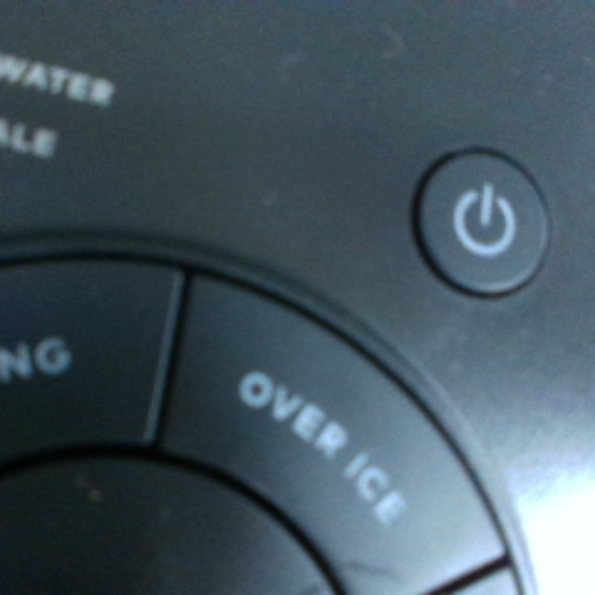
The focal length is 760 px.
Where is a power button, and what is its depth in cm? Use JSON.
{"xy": [484, 224], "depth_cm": 6.2}
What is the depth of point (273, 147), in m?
0.058
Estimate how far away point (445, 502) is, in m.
0.058
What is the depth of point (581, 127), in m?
0.066
